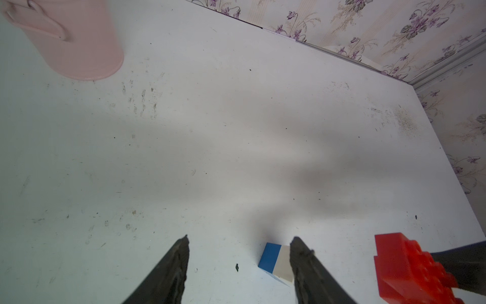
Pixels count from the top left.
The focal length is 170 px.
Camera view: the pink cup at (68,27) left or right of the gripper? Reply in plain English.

In the photo, the pink cup at (68,27) is found to the left of the gripper.

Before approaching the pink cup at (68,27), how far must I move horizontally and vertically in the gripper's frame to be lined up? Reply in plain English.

To line the gripper up with the pink cup at (68,27) in its own frame, it should move 7.1 in to the left and 4.5 in up.

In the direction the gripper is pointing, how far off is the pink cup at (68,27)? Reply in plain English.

Along the gripper's pointing direction, the pink cup at (68,27) lies ahead of the fingertips by 5.9 in.

